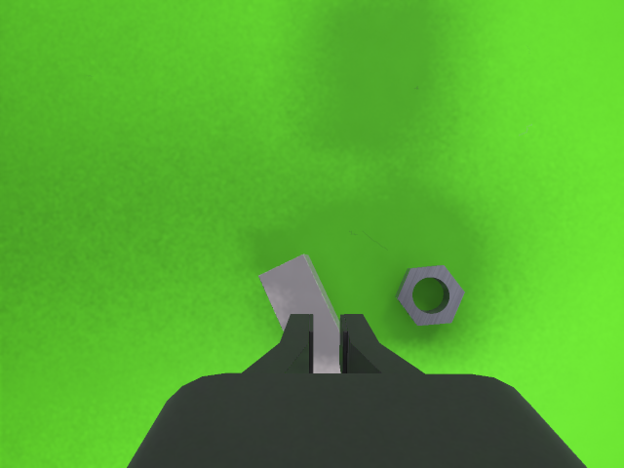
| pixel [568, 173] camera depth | 0.193m |
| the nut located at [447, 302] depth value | 0.184m |
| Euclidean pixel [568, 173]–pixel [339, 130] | 0.111m |
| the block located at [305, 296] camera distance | 0.184m |
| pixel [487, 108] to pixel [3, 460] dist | 0.307m |
